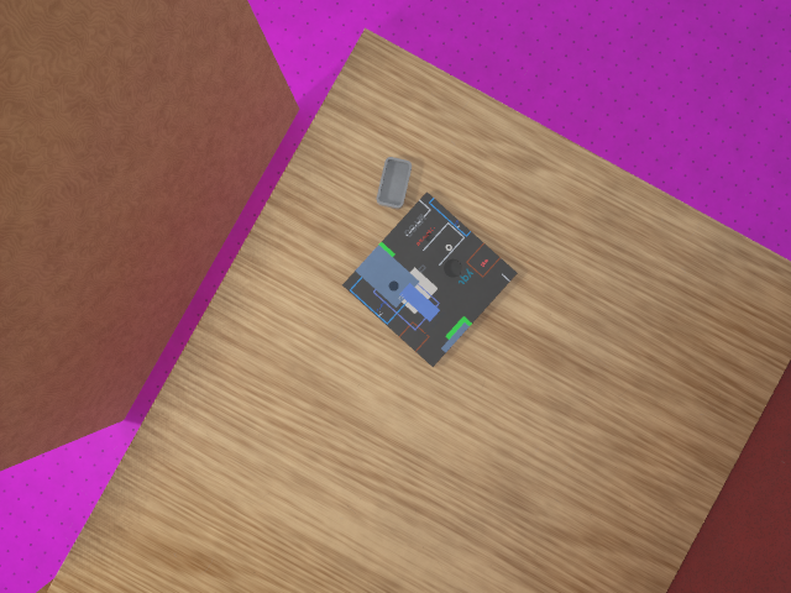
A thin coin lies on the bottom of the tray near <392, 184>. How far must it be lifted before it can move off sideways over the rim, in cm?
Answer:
About 0.8 centimetres
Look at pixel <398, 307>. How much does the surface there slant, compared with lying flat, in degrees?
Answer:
About 0°
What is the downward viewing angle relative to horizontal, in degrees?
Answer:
About 89°
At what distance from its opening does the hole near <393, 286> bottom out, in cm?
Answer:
About 0.8 centimetres
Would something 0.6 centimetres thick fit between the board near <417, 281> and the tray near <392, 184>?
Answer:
Yes
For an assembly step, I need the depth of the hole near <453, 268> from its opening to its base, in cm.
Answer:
About 0.6 centimetres
